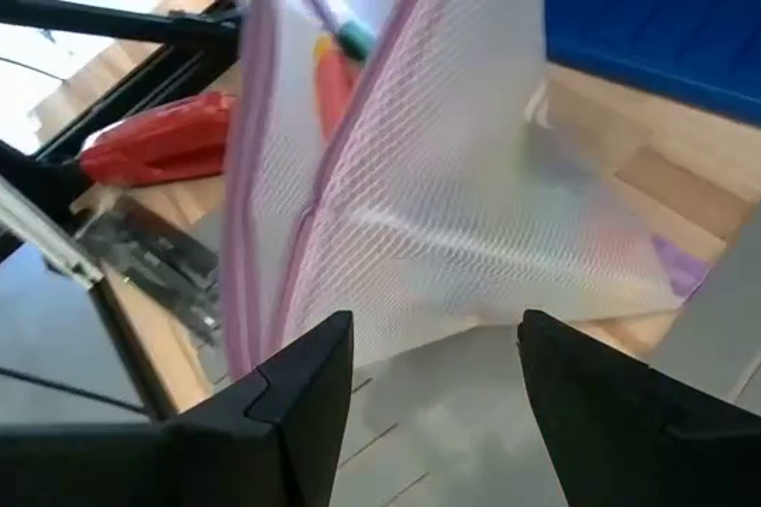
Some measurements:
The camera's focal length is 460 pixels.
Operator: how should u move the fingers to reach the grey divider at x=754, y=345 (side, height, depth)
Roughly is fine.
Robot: Right: 173 mm, down: 70 mm, forward: 106 mm
